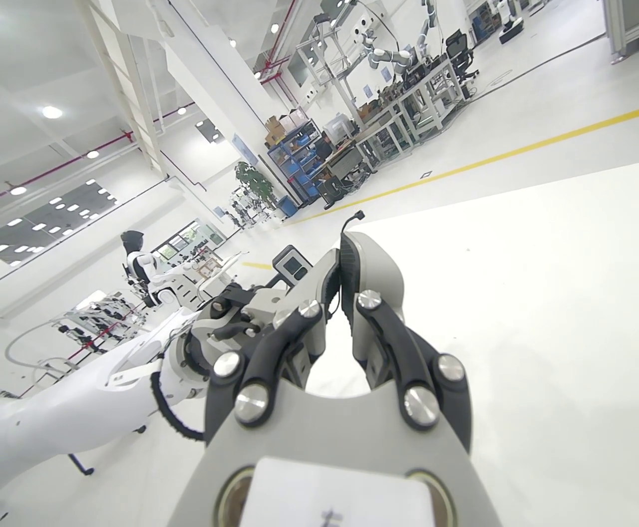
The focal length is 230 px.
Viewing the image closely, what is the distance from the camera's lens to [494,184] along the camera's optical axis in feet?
5.75

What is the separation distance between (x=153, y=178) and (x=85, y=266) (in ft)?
9.03

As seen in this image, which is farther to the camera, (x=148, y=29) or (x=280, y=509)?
(x=148, y=29)

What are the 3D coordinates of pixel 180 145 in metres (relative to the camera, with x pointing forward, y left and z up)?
(6.272, 4.470, 2.850)

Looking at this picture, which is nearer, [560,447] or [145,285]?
[560,447]

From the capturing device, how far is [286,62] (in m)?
6.14

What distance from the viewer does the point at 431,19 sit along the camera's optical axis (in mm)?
3396

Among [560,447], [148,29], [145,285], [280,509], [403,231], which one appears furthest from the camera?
[148,29]

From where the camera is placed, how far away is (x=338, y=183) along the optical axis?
430.8 centimetres

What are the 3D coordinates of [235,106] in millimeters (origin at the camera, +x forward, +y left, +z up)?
(4380, 2041, 2760)

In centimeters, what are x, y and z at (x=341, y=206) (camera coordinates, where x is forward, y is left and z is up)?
(383.8, -5.0, 68.7)

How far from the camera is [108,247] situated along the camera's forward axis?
5.45m

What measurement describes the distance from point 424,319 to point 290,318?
333 mm

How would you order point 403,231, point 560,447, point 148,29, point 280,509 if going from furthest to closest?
1. point 148,29
2. point 403,231
3. point 560,447
4. point 280,509

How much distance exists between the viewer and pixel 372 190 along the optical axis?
3.50 m

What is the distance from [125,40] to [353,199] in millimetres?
5108

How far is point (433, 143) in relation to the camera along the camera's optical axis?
11.276 ft

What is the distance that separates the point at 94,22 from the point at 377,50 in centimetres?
520.1

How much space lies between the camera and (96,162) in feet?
18.98

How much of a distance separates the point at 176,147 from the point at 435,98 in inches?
263.70

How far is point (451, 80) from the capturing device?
3636 millimetres

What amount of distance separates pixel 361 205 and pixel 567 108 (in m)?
2.22

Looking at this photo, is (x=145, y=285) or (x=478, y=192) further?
(x=145, y=285)
